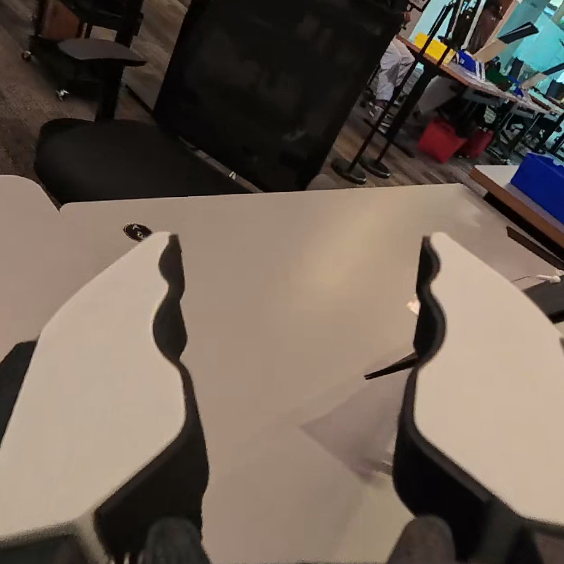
From this vantage point, how far off is the table at 291,283, in m? Number only. -> 0.663
Now determine: the spot at pixel 83,168 or the spot at pixel 134,489, which is farther from the camera? -> spot at pixel 83,168
Is the spot at pixel 536,462 nearer the camera than the spot at pixel 318,203, or is it the reverse? -> spot at pixel 536,462
What depth does the camera see the spot at pixel 365,29 at, in m? Number only. -> 1.156
Which of these two is further from the camera: the spot at pixel 8,67, the spot at pixel 62,269? -> spot at pixel 8,67
Report the point-to-point distance between the spot at pixel 536,462 and the table at 291,283. [m] Number only. -> 0.596
